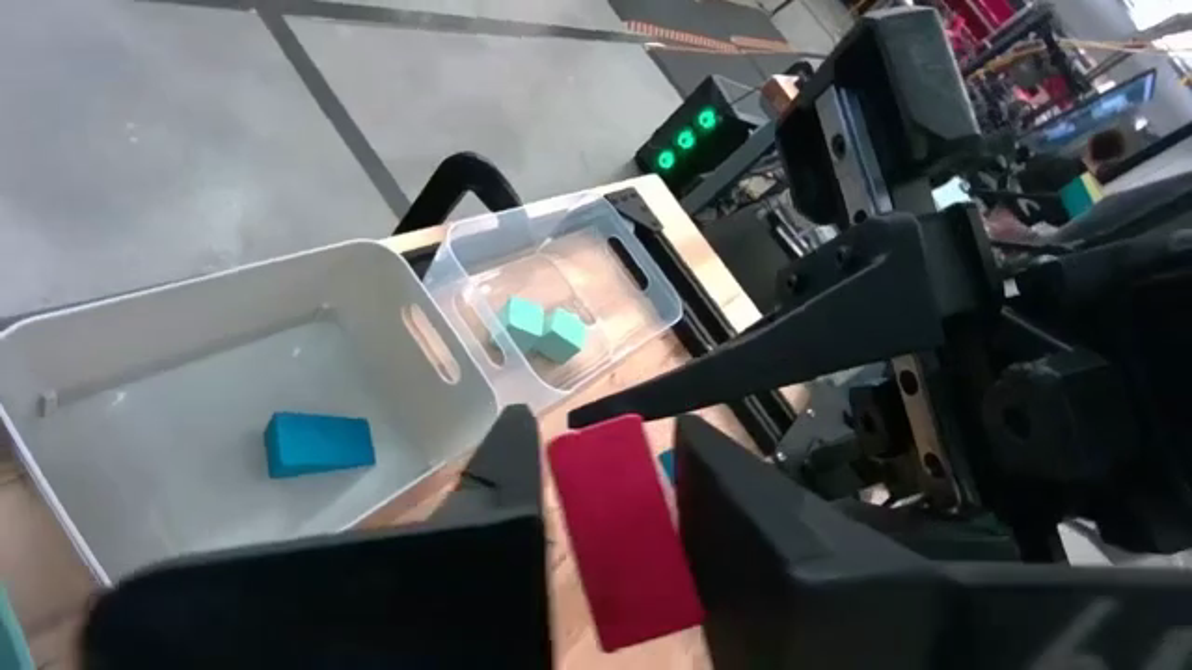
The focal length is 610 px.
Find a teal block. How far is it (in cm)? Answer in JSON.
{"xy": [565, 335], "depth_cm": 49.3}
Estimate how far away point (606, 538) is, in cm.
8.9
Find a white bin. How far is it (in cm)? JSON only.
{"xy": [151, 375], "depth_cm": 31.6}
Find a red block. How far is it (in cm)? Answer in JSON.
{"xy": [639, 585], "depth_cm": 8.8}
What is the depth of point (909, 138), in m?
0.140
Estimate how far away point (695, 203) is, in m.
1.814
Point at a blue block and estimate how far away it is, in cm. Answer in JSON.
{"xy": [317, 443], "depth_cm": 34.0}
